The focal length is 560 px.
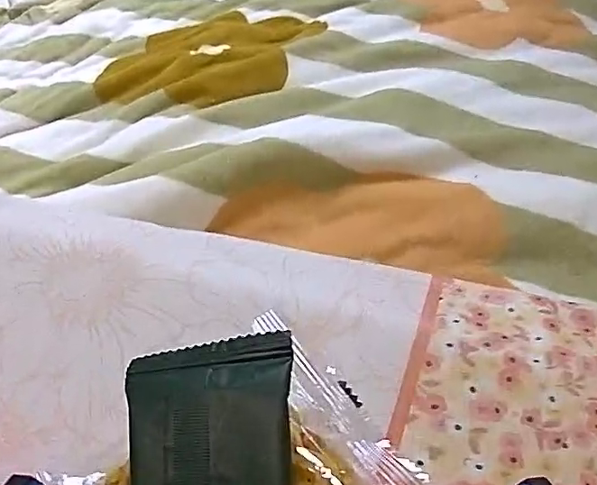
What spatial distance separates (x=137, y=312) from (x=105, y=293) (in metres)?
0.016

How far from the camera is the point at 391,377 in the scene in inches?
6.34

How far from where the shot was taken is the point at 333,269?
190mm

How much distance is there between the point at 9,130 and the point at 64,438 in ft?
1.511

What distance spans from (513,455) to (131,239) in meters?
0.152

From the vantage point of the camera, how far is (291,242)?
0.391 metres

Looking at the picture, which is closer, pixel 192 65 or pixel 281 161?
pixel 281 161

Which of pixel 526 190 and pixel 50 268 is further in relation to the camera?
pixel 526 190

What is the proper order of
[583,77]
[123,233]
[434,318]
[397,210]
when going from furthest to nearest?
[583,77] > [397,210] > [123,233] > [434,318]

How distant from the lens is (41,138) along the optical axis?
493 millimetres

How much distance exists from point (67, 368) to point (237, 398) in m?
0.078

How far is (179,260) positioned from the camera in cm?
19.3

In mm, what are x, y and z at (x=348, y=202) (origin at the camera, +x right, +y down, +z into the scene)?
(37, -30, 408)

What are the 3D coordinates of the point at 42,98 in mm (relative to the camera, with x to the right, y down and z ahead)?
(-271, -164, 539)

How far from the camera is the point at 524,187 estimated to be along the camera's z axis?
0.405 metres

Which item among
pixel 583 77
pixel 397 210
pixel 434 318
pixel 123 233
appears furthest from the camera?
pixel 583 77

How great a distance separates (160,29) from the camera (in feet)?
2.003

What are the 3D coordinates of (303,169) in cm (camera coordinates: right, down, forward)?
(0.4, -5.6, 42.1)

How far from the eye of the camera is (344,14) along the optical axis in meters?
0.584

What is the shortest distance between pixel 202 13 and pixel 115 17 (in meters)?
0.120

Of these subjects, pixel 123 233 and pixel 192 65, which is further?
pixel 192 65

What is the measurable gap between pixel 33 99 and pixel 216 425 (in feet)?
1.766

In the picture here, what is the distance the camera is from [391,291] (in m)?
0.183
